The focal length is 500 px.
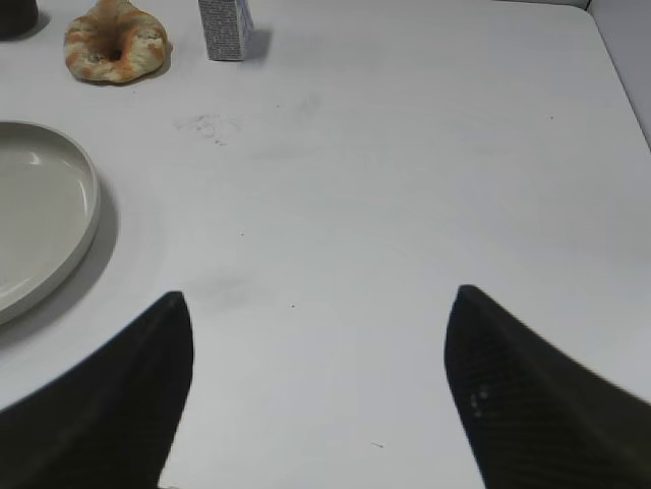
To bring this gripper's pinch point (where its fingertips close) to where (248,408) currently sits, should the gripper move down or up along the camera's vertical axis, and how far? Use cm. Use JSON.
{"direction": "down", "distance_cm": 8.6}

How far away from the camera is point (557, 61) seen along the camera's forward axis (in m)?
0.510

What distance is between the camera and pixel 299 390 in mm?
312

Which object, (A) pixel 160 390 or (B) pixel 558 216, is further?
(B) pixel 558 216

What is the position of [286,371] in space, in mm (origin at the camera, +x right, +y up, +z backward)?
(-26, -93, -320)

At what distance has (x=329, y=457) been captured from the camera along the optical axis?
289 millimetres

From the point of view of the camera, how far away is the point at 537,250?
370 millimetres

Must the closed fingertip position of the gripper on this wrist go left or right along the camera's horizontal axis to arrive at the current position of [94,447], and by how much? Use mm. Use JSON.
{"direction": "left", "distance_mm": 31}

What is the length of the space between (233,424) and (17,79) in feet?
1.391

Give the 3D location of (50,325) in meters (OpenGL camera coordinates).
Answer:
(-0.191, -0.069, -0.347)

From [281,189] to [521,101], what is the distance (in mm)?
245

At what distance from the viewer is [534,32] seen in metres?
0.539

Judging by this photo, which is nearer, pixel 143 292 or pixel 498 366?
pixel 498 366

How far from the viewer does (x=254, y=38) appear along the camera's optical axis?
545 millimetres

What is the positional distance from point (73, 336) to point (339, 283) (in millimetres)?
184

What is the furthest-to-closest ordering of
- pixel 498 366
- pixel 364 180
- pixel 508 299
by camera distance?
pixel 364 180 > pixel 508 299 > pixel 498 366

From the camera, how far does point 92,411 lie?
0.071 m

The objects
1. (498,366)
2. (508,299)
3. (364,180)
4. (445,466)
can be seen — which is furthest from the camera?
(364,180)

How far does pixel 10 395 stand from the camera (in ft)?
1.045

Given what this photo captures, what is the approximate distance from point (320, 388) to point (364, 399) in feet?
0.091

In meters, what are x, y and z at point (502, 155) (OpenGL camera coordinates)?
(0.150, 0.060, -0.429)

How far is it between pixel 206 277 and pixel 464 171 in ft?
0.740

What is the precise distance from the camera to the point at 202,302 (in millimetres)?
351

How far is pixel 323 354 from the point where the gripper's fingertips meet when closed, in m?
0.212

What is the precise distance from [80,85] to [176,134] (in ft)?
0.430

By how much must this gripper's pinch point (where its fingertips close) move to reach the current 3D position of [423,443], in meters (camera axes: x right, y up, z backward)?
(0.057, -0.101, -0.170)

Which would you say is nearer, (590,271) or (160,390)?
(160,390)
